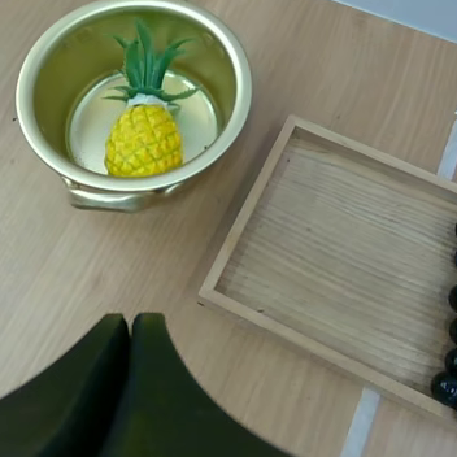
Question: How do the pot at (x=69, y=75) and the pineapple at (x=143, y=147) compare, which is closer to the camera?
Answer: the pineapple

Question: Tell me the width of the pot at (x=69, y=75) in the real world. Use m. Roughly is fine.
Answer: about 0.16 m

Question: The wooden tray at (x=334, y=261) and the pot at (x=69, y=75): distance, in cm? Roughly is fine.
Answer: about 25 cm

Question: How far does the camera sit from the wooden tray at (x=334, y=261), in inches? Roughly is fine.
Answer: about 14 in

